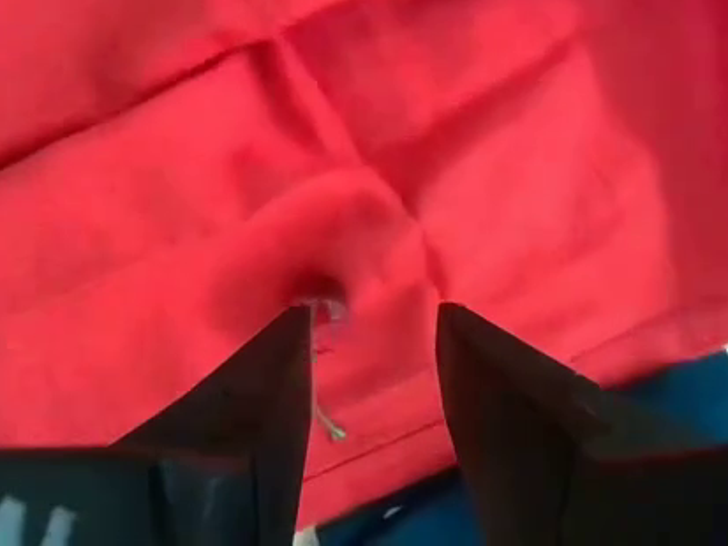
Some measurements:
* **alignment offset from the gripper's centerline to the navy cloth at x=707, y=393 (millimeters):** right by 103; down by 50
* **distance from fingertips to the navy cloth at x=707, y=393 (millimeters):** 124
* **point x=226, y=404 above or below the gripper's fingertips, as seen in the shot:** below
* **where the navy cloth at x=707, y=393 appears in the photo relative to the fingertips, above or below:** below
